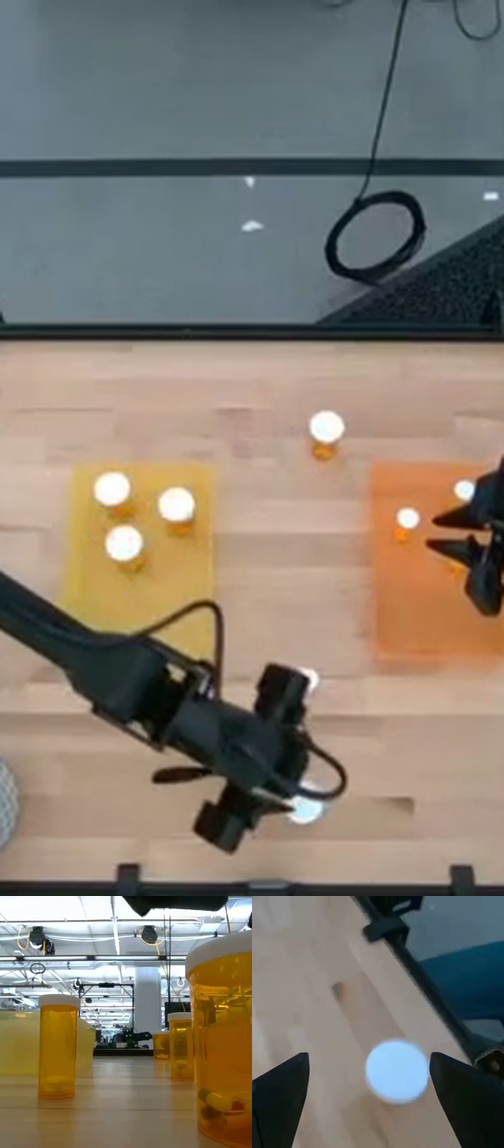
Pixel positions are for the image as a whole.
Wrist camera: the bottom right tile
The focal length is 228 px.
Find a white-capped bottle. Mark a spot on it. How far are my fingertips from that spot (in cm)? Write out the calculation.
Where the fingertips would meet: pixel (371, 1063), depth ≈ 11.0 cm
White-capped bottle: pixel (397, 1072), depth ≈ 15.9 cm
Ahead = object depth − fingertip depth = 15.9 − 11.0 = 4.9 cm
Right of the fingertips ≈ 2.3 cm
Down from the fingertips ≈ 1.5 cm
Distance = √(ahead² + right² + down²) = √(4.9² + 2.3² + 1.5²) = 5.6 cm
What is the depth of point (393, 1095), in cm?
15.3
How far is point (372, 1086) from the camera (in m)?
0.158
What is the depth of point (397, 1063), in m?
0.162
